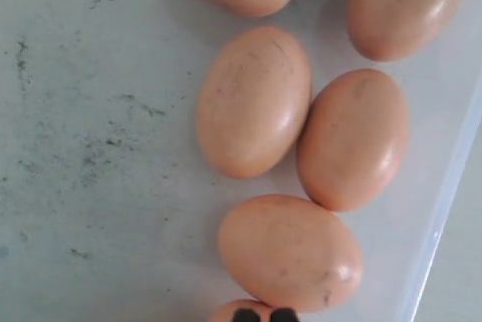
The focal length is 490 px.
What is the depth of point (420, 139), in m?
0.23
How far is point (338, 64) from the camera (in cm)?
22.1
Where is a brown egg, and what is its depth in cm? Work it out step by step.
Pixel: (255, 98)
Edges: (223, 172), (284, 31)
Size in the image = √((284 − 223)² + (172 − 31)²) = 154 px
True size ≈ 5.6 cm
Distance from the camera = focal length × true size ÷ size in the image = 490 × 5.6 ÷ 154 = 17.8 cm
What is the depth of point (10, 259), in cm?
19.0
